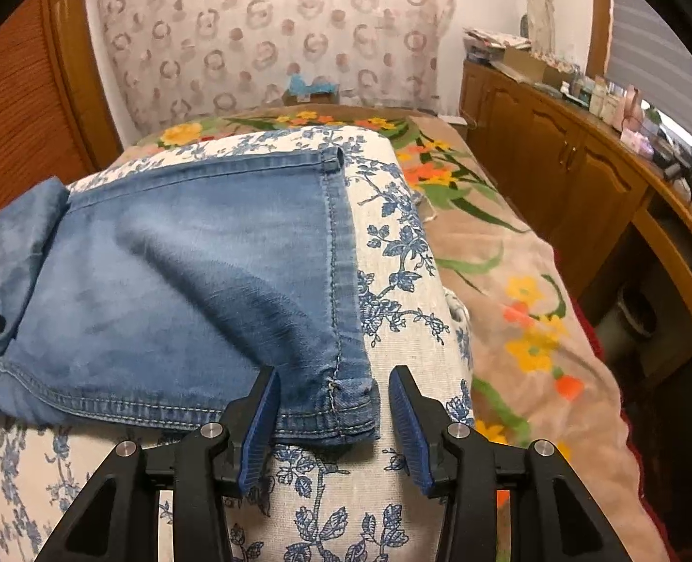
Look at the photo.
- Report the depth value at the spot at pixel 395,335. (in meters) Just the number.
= 0.139
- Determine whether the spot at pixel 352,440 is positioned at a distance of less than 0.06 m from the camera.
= no
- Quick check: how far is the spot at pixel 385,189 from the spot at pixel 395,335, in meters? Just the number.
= 0.122
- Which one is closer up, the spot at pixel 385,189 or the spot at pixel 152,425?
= spot at pixel 152,425
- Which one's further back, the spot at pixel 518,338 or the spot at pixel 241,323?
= spot at pixel 518,338
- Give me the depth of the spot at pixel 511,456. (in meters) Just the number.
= 0.066
